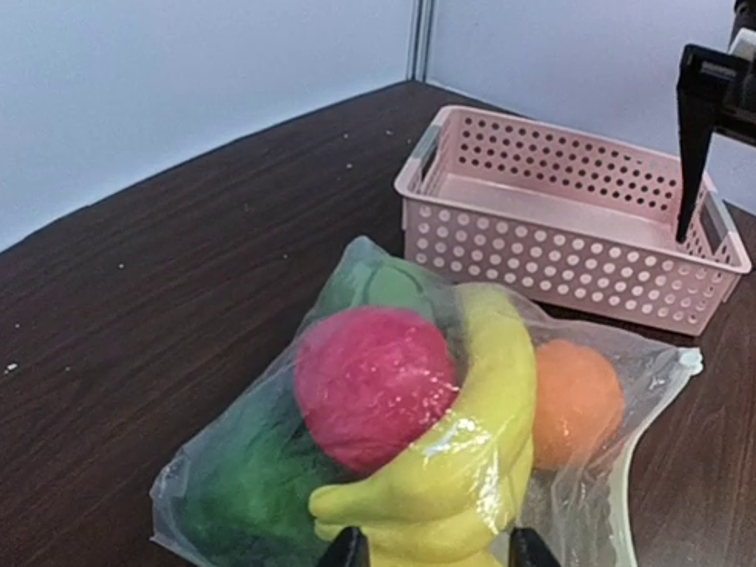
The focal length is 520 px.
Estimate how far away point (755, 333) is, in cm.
43.2
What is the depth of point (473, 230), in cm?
39.4
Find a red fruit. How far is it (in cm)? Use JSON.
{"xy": [373, 384], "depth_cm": 19.6}
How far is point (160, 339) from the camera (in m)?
0.353
